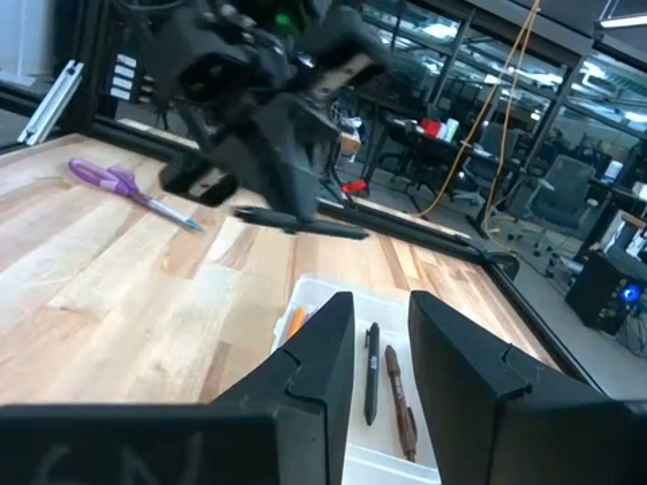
Pixel (x=185, y=248) lies at a distance from the black pen at (x=372, y=371) of about 25 centimetres.
The scene depth at pixel (x=491, y=124) is 416 centimetres.
The distance from the camera to pixel (x=612, y=313) is 303 centimetres.
